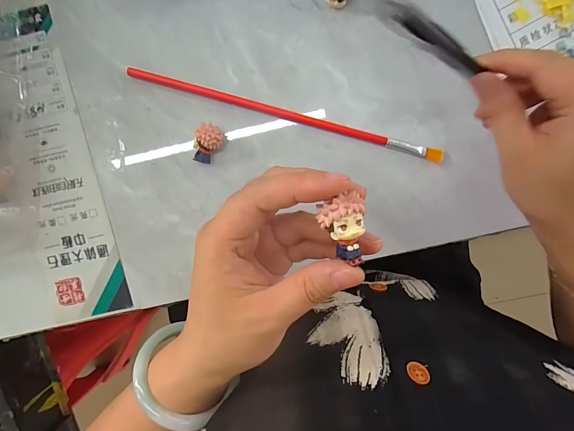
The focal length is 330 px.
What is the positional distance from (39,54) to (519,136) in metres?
0.342

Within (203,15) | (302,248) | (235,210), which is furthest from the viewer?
(203,15)

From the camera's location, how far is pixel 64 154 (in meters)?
0.266

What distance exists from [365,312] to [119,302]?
0.206m

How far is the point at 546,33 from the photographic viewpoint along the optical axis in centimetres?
24.4

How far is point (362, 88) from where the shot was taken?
0.252 metres

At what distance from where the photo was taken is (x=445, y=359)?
18.3 cm

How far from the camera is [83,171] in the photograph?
0.267 meters

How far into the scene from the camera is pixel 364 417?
16.2cm

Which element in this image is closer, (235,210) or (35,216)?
(235,210)

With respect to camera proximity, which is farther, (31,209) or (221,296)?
(31,209)

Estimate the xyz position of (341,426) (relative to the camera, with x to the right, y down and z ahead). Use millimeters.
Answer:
(26, 102, 158)

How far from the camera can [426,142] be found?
0.843 feet

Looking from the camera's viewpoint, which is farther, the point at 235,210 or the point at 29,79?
the point at 29,79

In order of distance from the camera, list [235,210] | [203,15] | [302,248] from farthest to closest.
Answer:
[203,15] > [302,248] > [235,210]

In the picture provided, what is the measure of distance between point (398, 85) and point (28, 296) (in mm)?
353

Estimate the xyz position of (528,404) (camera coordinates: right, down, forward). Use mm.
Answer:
(118, 93, 160)

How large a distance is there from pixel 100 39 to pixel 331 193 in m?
0.240

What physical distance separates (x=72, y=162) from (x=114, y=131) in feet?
0.151

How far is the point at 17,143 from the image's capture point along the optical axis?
0.865 ft

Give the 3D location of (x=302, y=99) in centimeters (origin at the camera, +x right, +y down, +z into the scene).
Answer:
(1.3, -9.1, 25.6)

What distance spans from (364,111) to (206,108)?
0.125 m

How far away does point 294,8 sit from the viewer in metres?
0.247
